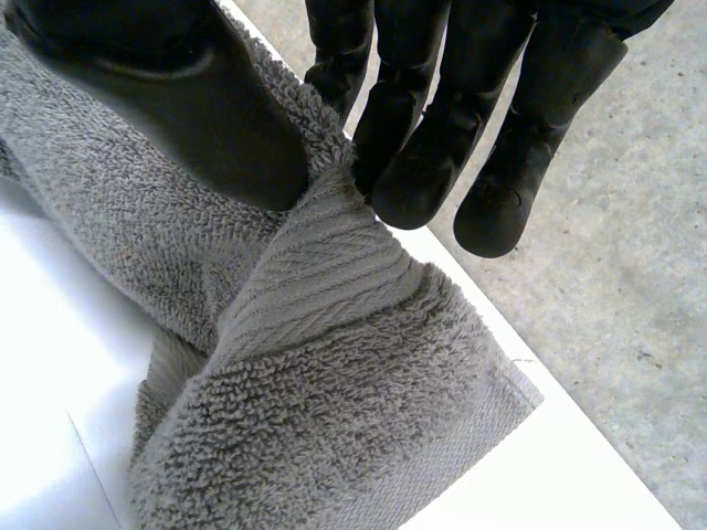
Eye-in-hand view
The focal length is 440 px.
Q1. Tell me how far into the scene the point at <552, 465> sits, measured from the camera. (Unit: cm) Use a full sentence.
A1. The distance between the lens and the point at <552, 465> is 43.7 cm.

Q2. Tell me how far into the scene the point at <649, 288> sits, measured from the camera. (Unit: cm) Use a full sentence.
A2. The distance between the lens and the point at <649, 288> is 52.2 cm.

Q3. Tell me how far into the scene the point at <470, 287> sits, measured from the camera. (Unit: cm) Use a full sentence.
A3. The distance between the lens and the point at <470, 287> is 61.8 cm.

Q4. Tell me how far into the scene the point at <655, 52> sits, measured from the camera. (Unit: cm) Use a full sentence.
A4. The distance between the lens and the point at <655, 52> is 49.3 cm.

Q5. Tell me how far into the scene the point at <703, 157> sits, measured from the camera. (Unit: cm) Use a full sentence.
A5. The distance between the lens and the point at <703, 157> is 48.0 cm.

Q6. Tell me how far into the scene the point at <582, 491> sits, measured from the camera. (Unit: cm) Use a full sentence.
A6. The distance between the lens and the point at <582, 491> is 43.6 cm.

